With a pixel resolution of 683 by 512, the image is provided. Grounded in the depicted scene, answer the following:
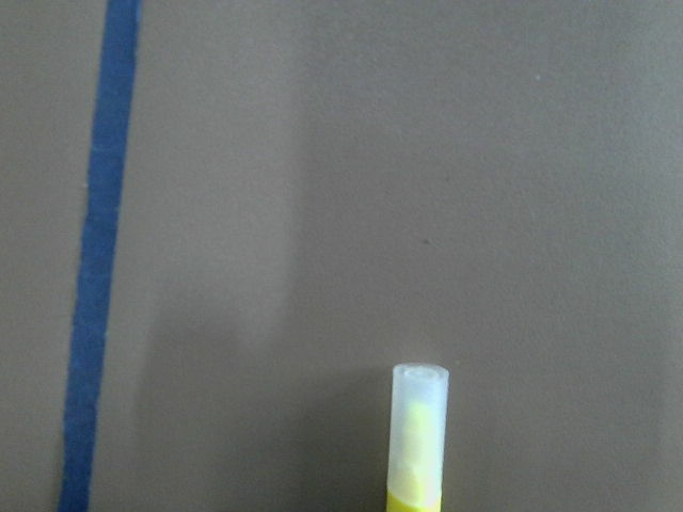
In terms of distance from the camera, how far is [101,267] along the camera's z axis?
14.2 cm

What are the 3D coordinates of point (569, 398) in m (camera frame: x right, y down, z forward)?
(0.068, 0.043, 0.148)

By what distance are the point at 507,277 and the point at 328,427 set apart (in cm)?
6.9

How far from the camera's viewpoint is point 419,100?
0.140 metres

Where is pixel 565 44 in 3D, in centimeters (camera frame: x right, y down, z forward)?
(6.3, -5.9, 13.9)

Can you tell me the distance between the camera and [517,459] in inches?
5.88

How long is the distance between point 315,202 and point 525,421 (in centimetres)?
9.1

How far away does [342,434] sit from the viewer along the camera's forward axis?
0.148m

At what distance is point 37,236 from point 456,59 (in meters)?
0.129

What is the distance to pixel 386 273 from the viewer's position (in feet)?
0.471

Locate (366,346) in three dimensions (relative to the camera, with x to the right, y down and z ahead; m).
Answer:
(0.007, 0.027, 0.145)

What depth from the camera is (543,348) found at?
0.146 m

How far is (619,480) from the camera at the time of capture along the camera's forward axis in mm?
150

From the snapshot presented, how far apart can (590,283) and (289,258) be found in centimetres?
8.8

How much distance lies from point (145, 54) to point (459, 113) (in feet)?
0.293

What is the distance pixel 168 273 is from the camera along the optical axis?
0.143m

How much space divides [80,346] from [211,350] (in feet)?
0.125

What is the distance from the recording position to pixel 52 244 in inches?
5.57
